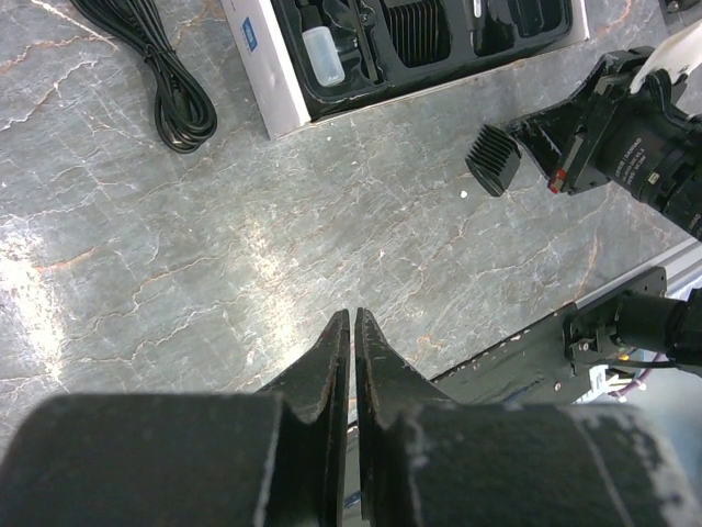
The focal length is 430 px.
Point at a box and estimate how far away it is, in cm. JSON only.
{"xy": [252, 19], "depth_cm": 23.4}
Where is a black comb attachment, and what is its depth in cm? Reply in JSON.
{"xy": [494, 159], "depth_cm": 37.9}
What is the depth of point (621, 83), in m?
0.269
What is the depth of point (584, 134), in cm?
30.3
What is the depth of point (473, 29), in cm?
31.1
